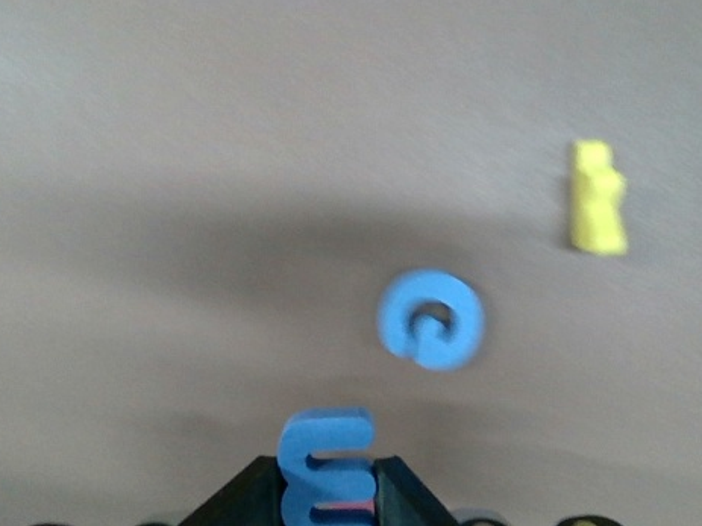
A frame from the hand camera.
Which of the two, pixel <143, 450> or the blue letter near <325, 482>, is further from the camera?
pixel <143, 450>
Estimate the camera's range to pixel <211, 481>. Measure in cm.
21.0 centimetres
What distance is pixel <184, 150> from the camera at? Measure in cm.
19.9 centimetres
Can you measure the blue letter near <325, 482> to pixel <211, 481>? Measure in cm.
8.1 centimetres
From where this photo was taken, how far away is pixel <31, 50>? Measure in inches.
7.9 inches
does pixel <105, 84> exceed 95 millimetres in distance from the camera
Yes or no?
yes
